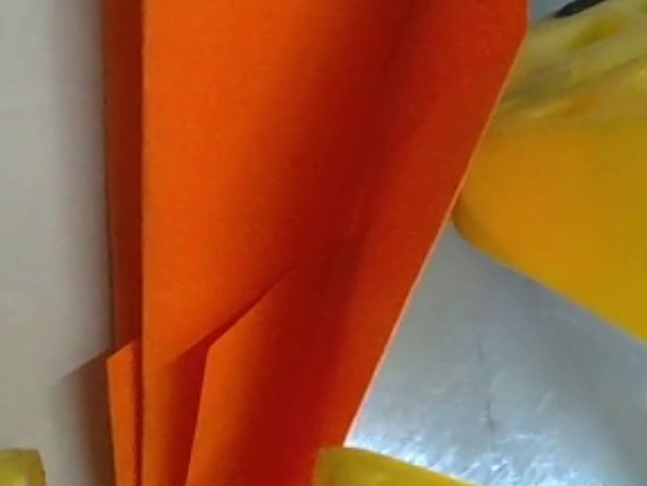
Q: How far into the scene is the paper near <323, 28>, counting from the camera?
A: 11.7 cm
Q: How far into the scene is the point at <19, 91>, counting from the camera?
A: 8.7 cm
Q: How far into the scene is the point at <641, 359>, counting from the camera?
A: 29.5 cm
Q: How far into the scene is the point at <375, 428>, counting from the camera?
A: 16.3 cm
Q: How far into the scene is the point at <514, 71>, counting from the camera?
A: 13.0 cm
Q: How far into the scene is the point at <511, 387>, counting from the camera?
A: 21.1 cm
